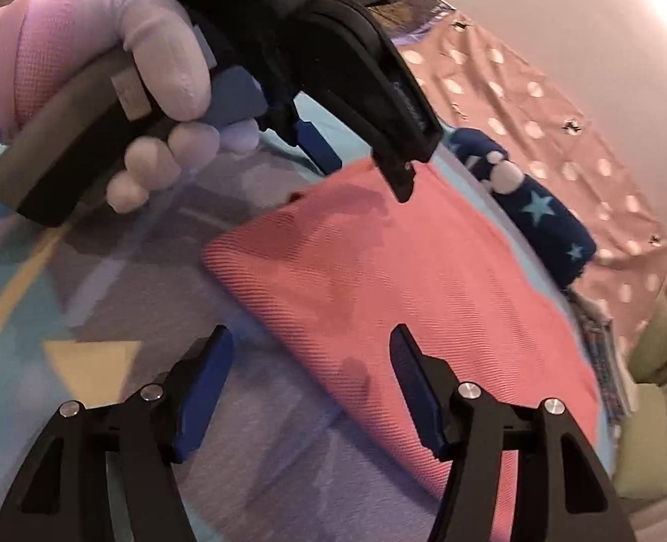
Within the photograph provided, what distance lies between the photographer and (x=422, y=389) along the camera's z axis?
85 mm

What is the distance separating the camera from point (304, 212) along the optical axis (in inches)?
6.29

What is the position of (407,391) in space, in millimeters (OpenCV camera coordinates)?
(26, 42, 99)

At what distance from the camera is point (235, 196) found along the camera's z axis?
15.8cm

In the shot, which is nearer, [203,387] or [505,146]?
[203,387]

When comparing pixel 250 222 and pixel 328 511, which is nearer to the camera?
pixel 328 511

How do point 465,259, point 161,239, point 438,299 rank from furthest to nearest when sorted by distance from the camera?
point 465,259 → point 438,299 → point 161,239

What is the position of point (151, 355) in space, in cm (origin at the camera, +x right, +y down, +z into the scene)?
(-6.5, 3.2, 9.5)

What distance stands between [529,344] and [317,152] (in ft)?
0.767

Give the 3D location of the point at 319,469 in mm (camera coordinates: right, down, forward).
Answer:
(-4, 77, 102)

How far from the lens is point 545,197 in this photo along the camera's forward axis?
0.404 metres

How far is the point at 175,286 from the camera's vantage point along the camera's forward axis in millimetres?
115

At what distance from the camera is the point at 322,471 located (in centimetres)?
10.1

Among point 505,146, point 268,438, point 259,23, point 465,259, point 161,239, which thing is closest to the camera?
point 259,23

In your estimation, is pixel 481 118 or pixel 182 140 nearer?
pixel 182 140

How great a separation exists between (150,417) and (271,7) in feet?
0.405

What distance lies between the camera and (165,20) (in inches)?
2.18

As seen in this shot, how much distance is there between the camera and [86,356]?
0.080 meters

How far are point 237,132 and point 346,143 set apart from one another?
174mm

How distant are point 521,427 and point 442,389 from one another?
2.8 centimetres

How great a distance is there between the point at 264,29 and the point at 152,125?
5.1 cm

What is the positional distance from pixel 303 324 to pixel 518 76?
1275 millimetres

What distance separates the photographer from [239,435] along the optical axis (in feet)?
0.314
